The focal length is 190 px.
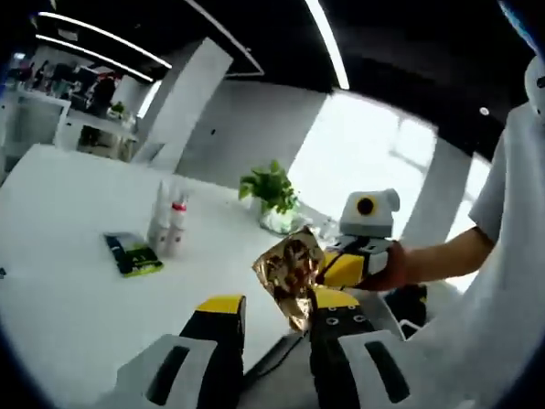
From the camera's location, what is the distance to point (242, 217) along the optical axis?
110.9 centimetres

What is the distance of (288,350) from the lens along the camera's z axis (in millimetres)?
315

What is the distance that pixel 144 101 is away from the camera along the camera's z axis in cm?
421.5

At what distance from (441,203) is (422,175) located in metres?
0.467

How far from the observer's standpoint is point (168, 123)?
2.407 meters

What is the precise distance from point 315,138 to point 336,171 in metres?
0.582

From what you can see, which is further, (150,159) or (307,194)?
(307,194)

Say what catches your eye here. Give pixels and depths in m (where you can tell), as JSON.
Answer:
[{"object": "white table", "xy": [46, 294]}, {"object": "crumpled gold wrapper", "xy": [291, 268]}, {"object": "potted plant", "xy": [272, 191], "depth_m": 1.206}, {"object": "flat green packet", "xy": [133, 254], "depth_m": 0.348}, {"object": "forearm", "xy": [439, 255]}]

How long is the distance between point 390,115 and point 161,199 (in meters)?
2.908

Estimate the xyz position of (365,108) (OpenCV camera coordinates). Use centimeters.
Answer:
(134.3, -139.8, 234.7)

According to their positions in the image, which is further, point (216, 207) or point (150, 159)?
point (150, 159)

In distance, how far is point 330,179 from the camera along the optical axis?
2.512m

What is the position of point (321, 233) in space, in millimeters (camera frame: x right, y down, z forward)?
(434, 261, 1681)

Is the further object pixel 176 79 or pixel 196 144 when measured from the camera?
pixel 196 144

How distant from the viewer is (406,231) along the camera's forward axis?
201.6 centimetres

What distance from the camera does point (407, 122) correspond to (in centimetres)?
206.7

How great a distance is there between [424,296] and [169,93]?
3.724 m

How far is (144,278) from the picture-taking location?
318 millimetres
